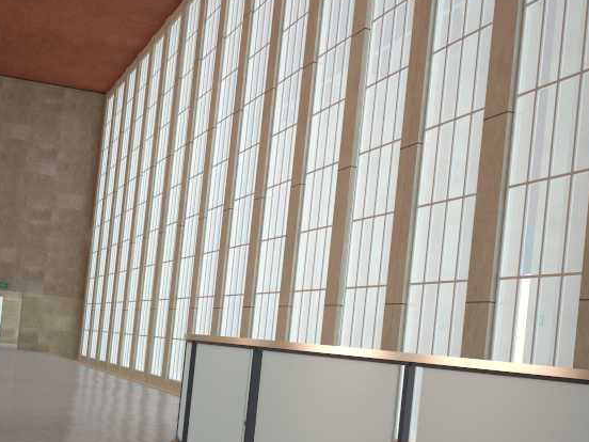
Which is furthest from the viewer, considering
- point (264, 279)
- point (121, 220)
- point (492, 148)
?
point (121, 220)

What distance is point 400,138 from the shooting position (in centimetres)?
2209

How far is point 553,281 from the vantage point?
636 inches

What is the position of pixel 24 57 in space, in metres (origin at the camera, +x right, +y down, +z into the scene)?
(-15.99, -9.66, 55.93)

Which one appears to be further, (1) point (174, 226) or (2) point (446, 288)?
(1) point (174, 226)

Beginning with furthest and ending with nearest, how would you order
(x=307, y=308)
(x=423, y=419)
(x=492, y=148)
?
1. (x=307, y=308)
2. (x=492, y=148)
3. (x=423, y=419)

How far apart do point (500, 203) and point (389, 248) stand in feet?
14.6

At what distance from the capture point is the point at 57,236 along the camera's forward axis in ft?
199

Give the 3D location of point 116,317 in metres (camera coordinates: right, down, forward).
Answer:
(-9.62, 5.20, 50.42)

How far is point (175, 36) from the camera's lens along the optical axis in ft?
150

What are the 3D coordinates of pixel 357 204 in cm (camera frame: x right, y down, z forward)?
(155, -39, 2377)

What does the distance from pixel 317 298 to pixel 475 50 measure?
8.30 metres

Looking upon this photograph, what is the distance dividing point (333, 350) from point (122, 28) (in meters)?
42.4

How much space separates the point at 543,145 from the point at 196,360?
7719mm

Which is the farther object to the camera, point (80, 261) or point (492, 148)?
point (80, 261)

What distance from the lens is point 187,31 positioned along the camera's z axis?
43595 millimetres

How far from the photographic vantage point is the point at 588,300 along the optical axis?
15008 mm

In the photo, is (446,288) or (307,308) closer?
(446,288)

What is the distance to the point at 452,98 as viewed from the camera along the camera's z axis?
2023cm

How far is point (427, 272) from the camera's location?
2006cm

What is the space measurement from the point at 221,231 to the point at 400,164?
13297 mm

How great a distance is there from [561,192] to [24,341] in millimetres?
48939

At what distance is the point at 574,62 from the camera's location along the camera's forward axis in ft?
54.6
